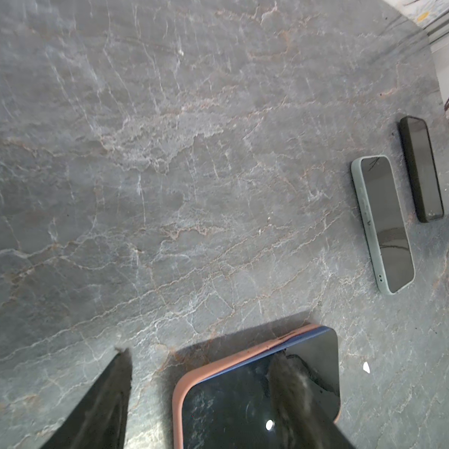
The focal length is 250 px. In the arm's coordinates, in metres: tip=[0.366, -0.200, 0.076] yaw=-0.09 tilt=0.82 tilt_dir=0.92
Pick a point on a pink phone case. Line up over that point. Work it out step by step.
Pink phone case: at (177, 404)
Spot straight below the gripper: (142, 333)
Error right in the picture ~ 0.017 m
Error up in the picture ~ -0.037 m
Picture right, in the arm's axes = (cos(yaw), sin(yaw)) = (cos(-0.09), sin(-0.09)) = (0.996, -0.090)
Picture up, in the arm's axes = (-sin(yaw), cos(yaw)) = (0.090, 0.996)
Move = error right * picture right + error up * picture up = 0.017 * (0.996, -0.090) + (-0.037) * (0.090, 0.996) = (0.014, -0.038) m
New position = tip + move = (0.366, -0.200) + (0.014, -0.038) = (0.380, -0.238) m
Length of the move = sqrt(0.014**2 + (-0.038)**2) = 0.040 m
Lined up before the move (within 0.02 m)? 0.040 >= 0.02, so no
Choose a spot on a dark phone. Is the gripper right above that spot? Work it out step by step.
Dark phone: at (420, 168)
Spot straight below the gripper: (142, 333)
Error right in the picture ~ 0.400 m
Error up in the picture ~ 0.174 m
Picture right, in the arm's axes = (cos(yaw), sin(yaw)) = (cos(-0.09), sin(-0.09)) = (0.996, -0.090)
Picture up, in the arm's axes = (-sin(yaw), cos(yaw)) = (0.090, 0.996)
Move = error right * picture right + error up * picture up = 0.400 * (0.996, -0.090) + 0.174 * (0.090, 0.996) = (0.414, 0.137) m
New position = tip + move = (0.366, -0.200) + (0.414, 0.137) = (0.780, -0.063) m
Length of the move = sqrt(0.414**2 + 0.137**2) = 0.436 m
Lined up (within 0.02 m)? 0.436 >= 0.02, so no
